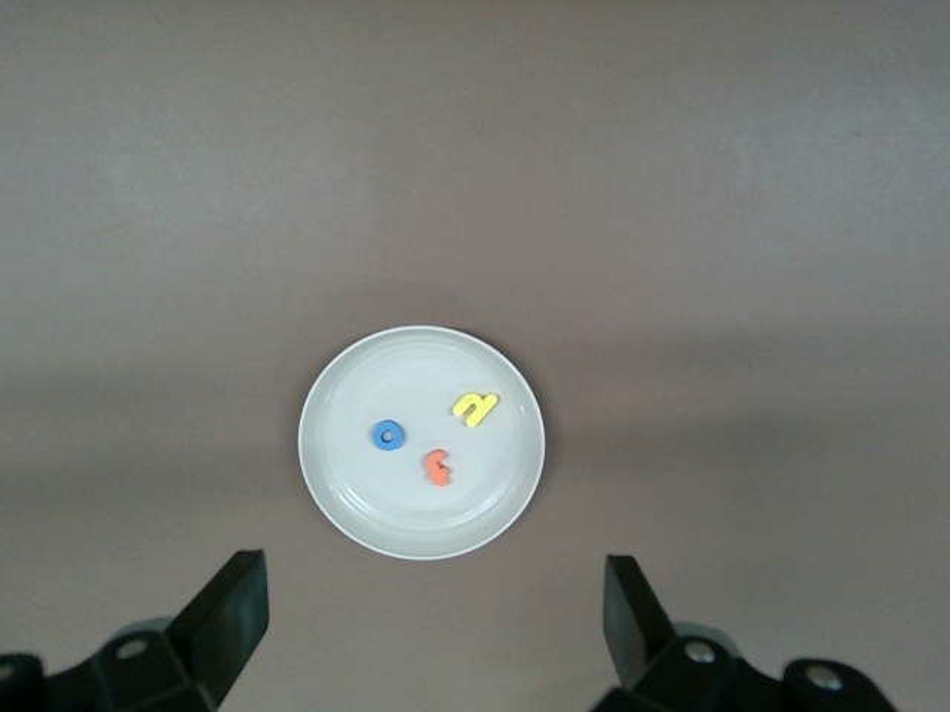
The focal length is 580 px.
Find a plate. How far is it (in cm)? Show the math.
Position in the image: (420, 438)
Endpoints: (299, 442), (544, 442)
Size in pixels = 544 - 299 = 245 px
True size: about 19.8 cm
Depth = focal length * true size / size in pixels = 580 * 19.8 / 245 = 46.9 cm
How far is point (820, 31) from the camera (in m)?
0.426
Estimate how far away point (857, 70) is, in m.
0.432
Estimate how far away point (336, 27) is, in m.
0.425
